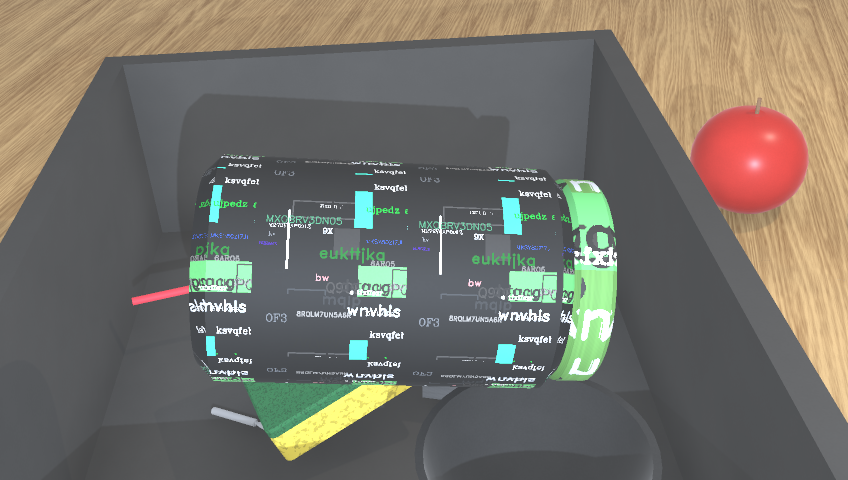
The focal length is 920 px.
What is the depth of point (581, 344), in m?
0.317
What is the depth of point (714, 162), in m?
0.567
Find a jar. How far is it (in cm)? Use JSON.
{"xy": [398, 274], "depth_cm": 30.1}
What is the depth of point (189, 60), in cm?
53.2
